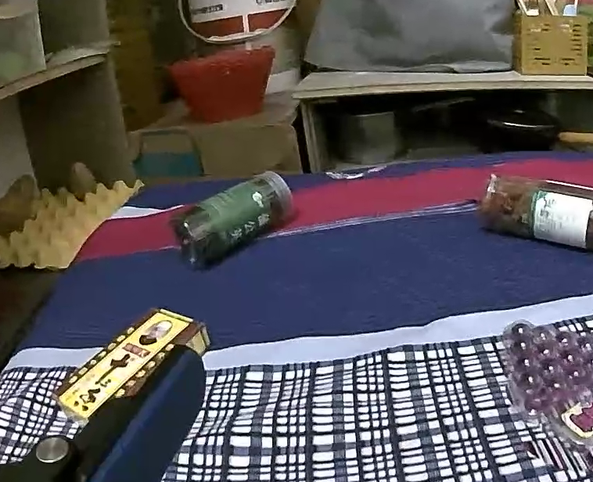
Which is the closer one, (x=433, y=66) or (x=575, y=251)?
(x=575, y=251)

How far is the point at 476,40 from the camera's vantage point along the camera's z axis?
0.896 metres

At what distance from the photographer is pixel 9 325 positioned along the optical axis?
23.34 inches

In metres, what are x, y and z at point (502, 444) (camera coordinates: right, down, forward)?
(0.110, 0.116, 0.237)

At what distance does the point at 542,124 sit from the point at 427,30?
0.319 metres

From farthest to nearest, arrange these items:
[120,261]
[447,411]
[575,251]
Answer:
1. [120,261]
2. [575,251]
3. [447,411]

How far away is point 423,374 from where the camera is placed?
0.302 metres

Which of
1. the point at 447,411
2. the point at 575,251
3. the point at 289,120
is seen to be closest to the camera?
the point at 447,411

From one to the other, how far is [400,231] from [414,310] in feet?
0.437

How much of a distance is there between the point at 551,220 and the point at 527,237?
37mm

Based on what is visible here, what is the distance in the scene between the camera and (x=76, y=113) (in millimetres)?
883

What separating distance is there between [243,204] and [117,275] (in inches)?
6.12

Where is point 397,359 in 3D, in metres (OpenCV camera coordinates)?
(0.067, 0.081, 0.317)

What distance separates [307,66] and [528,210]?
0.888 metres

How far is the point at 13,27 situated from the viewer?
0.621 m

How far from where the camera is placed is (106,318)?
0.422 meters

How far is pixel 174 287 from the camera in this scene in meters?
0.453

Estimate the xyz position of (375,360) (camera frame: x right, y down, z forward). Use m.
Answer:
(0.051, 0.081, 0.319)

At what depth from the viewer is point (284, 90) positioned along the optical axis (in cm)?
110.0

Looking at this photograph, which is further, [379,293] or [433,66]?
[433,66]

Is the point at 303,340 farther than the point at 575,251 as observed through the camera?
No

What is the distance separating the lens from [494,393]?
0.896 feet

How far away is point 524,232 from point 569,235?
1.85 inches
